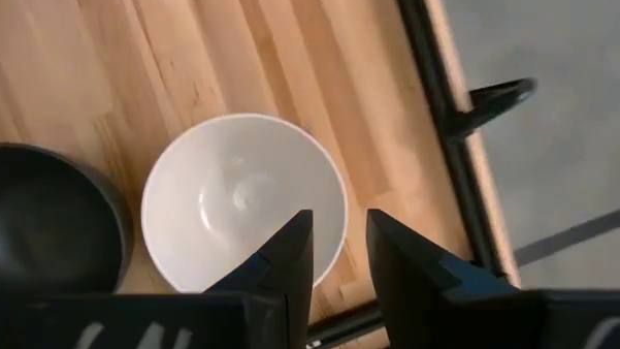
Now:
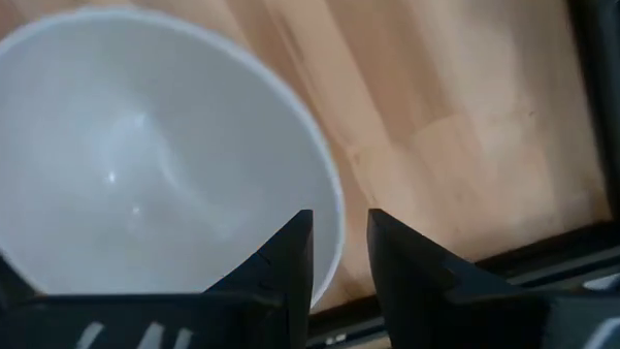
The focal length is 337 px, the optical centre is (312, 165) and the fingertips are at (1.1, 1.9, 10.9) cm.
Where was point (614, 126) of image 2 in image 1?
[465, 201]
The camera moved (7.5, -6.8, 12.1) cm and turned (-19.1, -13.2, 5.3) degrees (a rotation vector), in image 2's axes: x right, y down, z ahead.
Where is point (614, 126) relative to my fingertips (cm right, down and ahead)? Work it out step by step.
Match in image 1: (465, 201)
Lens distortion: small
With the camera's turn undone = (465, 201) rotated by (19.1, 13.2, -5.3) degrees = (577, 62)
Disparity in y = 62 - 126 = -64 px
Pixels from centre = 62 - 165 = -103 px
Depth = (focal length * move down - pixels from centre * move ahead) / disparity = (337 * (-6.8) - (-103) * 12.1) / (-64) = (-2291.6 - (-1246.3)) / (-64) = -1045.3 / (-64) = 16.3 cm
Right of the camera ~ 14.8 cm
Down from the camera ~ -1.9 cm
Offset = (right, down, depth) - fingertips = (14.8, -1.9, 16.3) - (1.1, 1.9, 10.9) = (13.7, -3.8, 5.4) cm
If I closed now, would that point be between the fingertips? no
